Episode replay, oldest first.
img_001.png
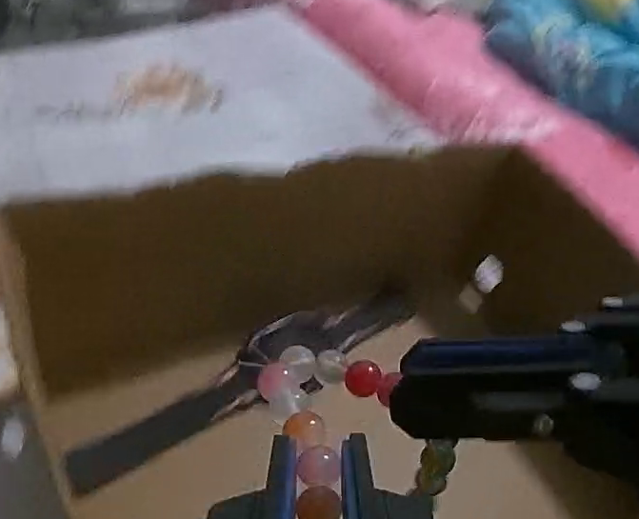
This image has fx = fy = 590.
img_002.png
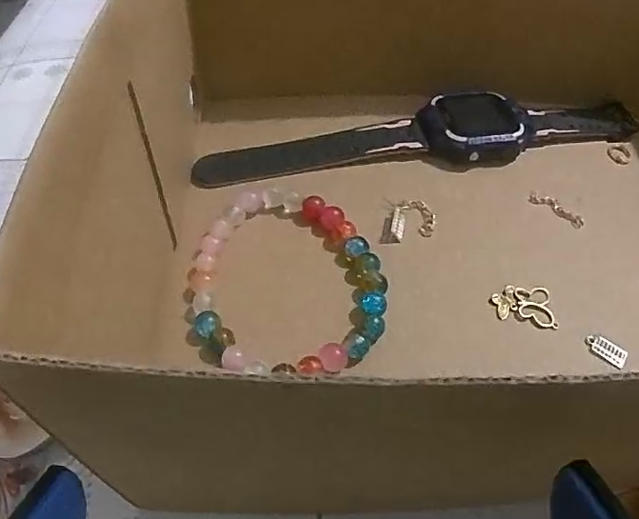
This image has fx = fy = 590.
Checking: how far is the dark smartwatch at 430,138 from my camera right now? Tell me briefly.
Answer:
Estimated at 271 mm.
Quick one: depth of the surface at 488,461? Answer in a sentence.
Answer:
It's 129 mm away.
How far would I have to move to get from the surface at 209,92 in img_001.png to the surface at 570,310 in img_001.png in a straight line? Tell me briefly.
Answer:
Straight line: 382 mm.
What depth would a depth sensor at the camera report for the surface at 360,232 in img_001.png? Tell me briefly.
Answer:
Approximately 333 mm.
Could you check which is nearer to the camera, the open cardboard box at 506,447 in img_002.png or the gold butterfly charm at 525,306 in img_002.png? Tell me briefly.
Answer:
Should be the open cardboard box.
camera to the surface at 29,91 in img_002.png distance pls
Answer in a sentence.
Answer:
That's 322 mm.
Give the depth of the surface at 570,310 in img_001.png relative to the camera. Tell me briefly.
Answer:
Looks like 330 mm.
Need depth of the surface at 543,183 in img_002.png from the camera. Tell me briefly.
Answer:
About 266 mm.
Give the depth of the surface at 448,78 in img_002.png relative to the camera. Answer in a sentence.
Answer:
The depth is 293 mm.
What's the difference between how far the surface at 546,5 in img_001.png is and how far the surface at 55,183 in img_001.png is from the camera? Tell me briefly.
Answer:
By about 385 mm.
